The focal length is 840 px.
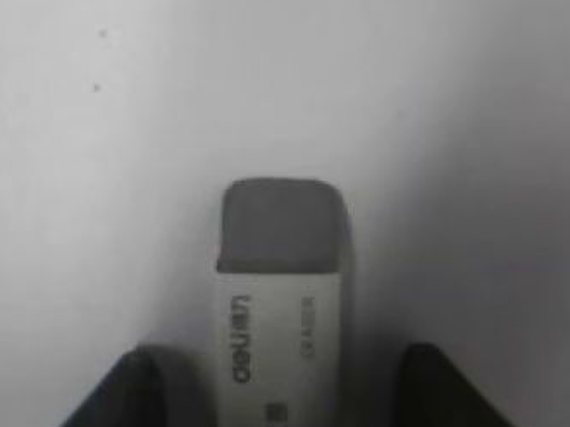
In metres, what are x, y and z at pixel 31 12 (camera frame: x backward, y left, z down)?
(-0.104, 0.031, -0.024)

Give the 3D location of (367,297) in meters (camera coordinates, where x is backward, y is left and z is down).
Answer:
(-0.113, -0.011, 0.011)

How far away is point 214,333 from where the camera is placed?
115 millimetres

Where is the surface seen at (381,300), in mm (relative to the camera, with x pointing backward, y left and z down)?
(-113, -13, 12)

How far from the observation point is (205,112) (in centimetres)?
10.7

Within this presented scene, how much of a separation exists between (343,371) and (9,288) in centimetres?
4.6

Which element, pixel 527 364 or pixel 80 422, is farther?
pixel 527 364

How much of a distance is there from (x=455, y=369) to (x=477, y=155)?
2.8 cm

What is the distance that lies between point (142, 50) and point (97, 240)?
0.083 feet

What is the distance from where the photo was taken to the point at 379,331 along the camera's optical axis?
11.5cm

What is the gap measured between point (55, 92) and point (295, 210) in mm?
33

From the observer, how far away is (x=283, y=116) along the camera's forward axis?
0.11 meters

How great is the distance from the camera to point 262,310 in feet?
0.34

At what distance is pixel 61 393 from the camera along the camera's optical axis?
4.63 inches

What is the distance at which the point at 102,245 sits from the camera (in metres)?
0.11

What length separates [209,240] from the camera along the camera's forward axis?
4.38 inches

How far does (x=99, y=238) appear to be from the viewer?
0.366ft
